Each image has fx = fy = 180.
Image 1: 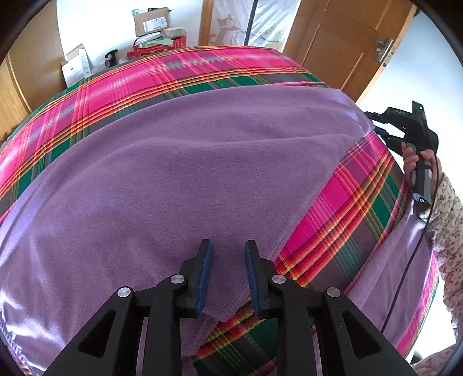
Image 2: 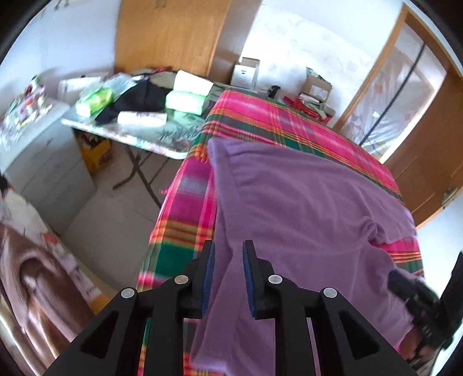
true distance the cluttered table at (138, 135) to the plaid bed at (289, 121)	16.3 inches.
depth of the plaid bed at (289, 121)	16.9 inches.
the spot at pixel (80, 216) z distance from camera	29.4 inches.
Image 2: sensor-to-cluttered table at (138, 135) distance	16.7 inches.
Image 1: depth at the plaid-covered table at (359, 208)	6.4 inches.
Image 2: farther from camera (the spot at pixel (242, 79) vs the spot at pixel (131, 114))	The spot at pixel (242, 79).
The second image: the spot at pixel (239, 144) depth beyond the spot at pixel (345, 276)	3.0 inches.
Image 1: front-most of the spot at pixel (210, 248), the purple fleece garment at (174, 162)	The spot at pixel (210, 248).
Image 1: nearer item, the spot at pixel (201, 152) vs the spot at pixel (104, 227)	The spot at pixel (104, 227).
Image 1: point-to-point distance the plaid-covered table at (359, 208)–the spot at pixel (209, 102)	8.3 inches.
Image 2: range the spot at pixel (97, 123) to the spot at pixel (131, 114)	5.0 inches.
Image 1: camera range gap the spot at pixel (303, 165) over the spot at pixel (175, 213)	1.5 inches.
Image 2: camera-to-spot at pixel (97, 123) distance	16.1 inches.
